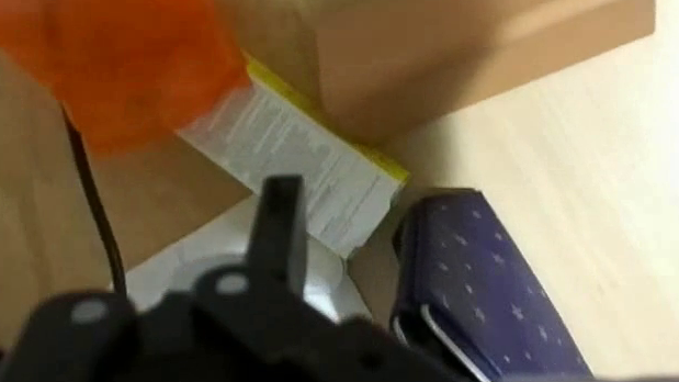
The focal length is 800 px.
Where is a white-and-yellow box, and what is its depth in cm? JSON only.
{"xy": [318, 159], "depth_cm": 42.1}
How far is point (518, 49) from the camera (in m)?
0.38
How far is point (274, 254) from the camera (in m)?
0.13
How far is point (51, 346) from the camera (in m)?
0.10
